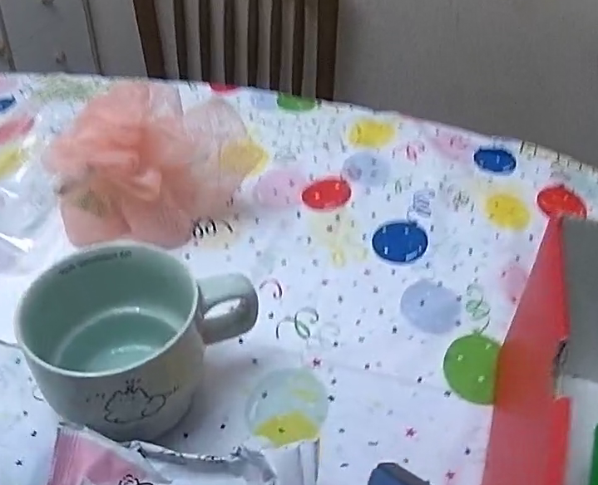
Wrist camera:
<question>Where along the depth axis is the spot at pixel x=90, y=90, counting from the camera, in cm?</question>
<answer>Depth: 58.4 centimeters.</answer>
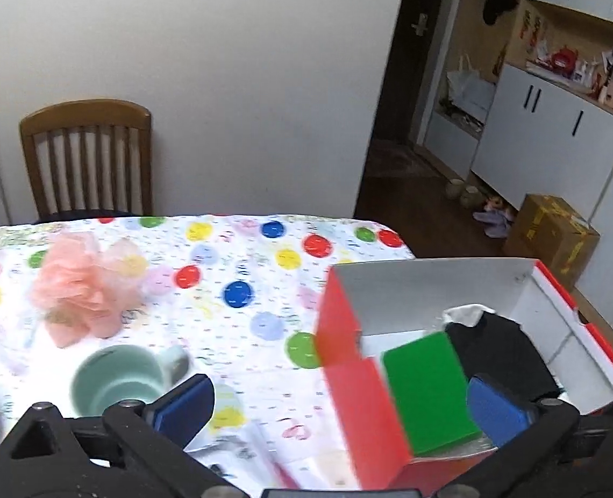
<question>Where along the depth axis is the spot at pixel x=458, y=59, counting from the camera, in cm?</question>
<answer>Depth: 253.3 centimeters.</answer>
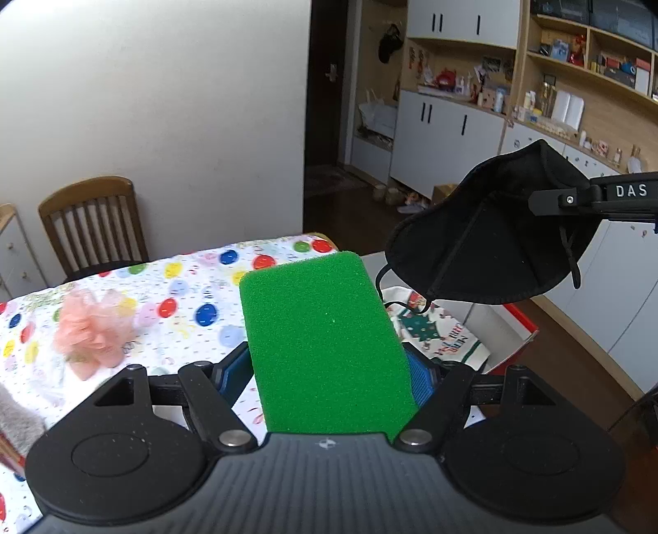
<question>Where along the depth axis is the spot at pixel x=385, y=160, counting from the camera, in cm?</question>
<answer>Depth: 246.7 centimeters.</answer>
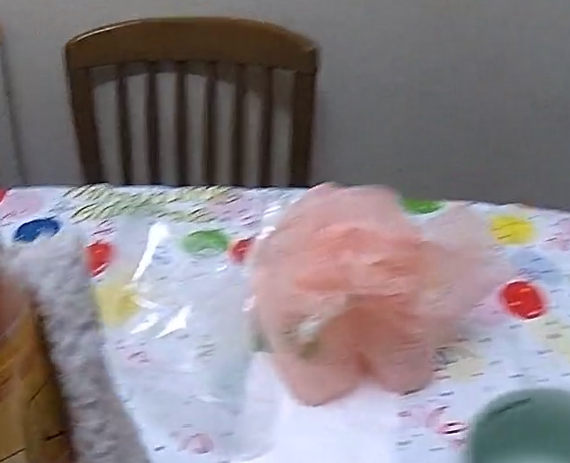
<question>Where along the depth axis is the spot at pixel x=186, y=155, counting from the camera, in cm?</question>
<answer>Depth: 117.0 centimeters.</answer>
